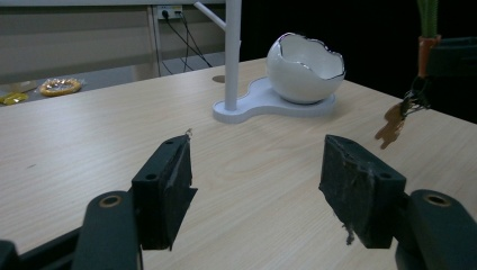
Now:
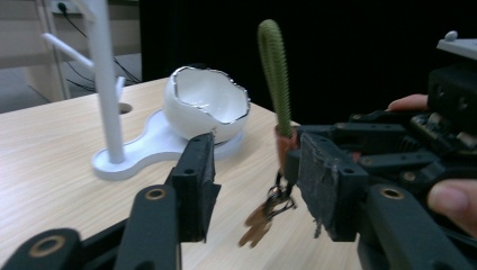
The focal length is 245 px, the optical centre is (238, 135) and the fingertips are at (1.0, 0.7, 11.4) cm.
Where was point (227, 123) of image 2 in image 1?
[327, 79]
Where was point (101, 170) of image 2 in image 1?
[221, 113]
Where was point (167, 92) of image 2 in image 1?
[271, 55]
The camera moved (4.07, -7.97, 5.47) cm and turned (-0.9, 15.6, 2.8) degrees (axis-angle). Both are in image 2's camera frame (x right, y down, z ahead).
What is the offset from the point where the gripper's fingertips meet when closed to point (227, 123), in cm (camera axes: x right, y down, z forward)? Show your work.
Match in image 1: (327, 79)
Lens distortion: small
With the camera's turn undone = (327, 79) rotated by (0.9, -15.6, -2.8) degrees = (254, 76)
Parallax in y = 76 - 123 = -47 px
Pixels from centre = 76 - 135 = -59 px
Depth = (focal length * move down - pixels from centre * move ahead) / parallax = (245 * (-7.97) - (-59) * 5.47) / (-47) = (-1952.65 - (-322.73)) / (-47) = -1629.92 / (-47) = 34.7 cm
Right of the camera = (x - centre x) * depth / focal length = (227 - 238) * 34.7 / 245 = -1.6 cm
Down from the camera = (y - centre y) * depth / focal length = (123 - 135) * 34.7 / 245 = -1.7 cm
Offset = (right, down, depth) - fingertips = (-1.6, -1.7, 34.7) - (1.0, 0.7, 11.4) = (-2.6, -2.4, 23.3) cm
Between the fingers? no
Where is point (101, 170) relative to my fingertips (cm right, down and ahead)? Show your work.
Match in image 1: (221, 113)
Lens distortion: small
With the camera's turn undone = (221, 113) rotated by (0.9, -15.6, -2.8) degrees = (150, 110)
Parallax in y = 110 - 170 = -60 px
Pixels from centre = 110 - 135 = -25 px
Depth = (focal length * move down - pixels from centre * move ahead) / parallax = (245 * (-7.97) - (-25) * 5.47) / (-60) = (-1952.65 - (-136.75)) / (-60) = -1815.9 / (-60) = 30.3 cm
Right of the camera = (x - centre x) * depth / focal length = (101 - 238) * 30.3 / 245 = -16.9 cm
Down from the camera = (y - centre y) * depth / focal length = (170 - 135) * 30.3 / 245 = 4.3 cm
Offset = (right, down, depth) - fingertips = (-16.9, 4.3, 30.3) - (1.0, 0.7, 11.4) = (-17.9, 3.6, 18.9) cm
Between the fingers? no
